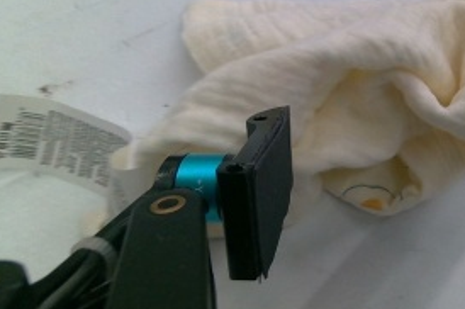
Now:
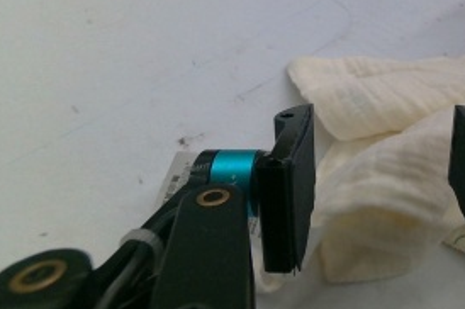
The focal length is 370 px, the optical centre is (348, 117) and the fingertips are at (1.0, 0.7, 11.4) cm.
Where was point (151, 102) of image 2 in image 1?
[15, 47]
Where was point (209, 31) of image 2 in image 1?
out of view
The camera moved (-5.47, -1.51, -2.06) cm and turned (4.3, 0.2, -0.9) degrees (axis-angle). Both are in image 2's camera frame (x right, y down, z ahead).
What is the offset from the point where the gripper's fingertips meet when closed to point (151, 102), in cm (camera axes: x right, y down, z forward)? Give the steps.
Same point in image 1: (15, 47)
Lens distortion: small
With the camera's turn undone = (15, 47) rotated by (-4.3, -0.2, 0.9) degrees = (18, 70)
Parallax in x = 18 - 151 = -133 px
Pixels from centre = 18 - 348 = -330 px
Depth = (focal length × move right - pixels from centre × move ahead) / parallax = (370 × (-5.47) - (-330) × (-2.06)) / (-133) = (-2023.9 - 679.8) / (-133) = -2703.7 / (-133) = 20.3 cm
Right of the camera = (x - centre x) × depth / focal length = (151 - 348) × 20.3 / 370 = -10.8 cm
Down from the camera = (y - centre y) × depth / focal length = (102 - 117) × 20.3 / 370 = -0.8 cm
Offset = (right, down, depth) - fingertips = (-10.8, -0.8, 20.3) - (1.0, 0.7, 11.4) = (-11.8, -1.5, 8.9) cm
Would closing now pinch that exact spot? no
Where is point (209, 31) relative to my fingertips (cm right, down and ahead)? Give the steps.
Same point in image 1: out of view, so can't triangulate
Depth ≈ 24.5 cm
Right of the camera = (x - centre x) × depth / focal length = (209 - 348) × 24.5 / 370 = -9.2 cm
Down from the camera = (y - centre y) × depth / focal length = (31 - 117) × 24.5 / 370 = -5.7 cm
Offset = (right, down, depth) - fingertips = (-9.2, -5.7, 24.5) - (1.0, 0.7, 11.4) = (-10.2, -6.4, 13.1) cm
Would closing now pinch that exact spot? no
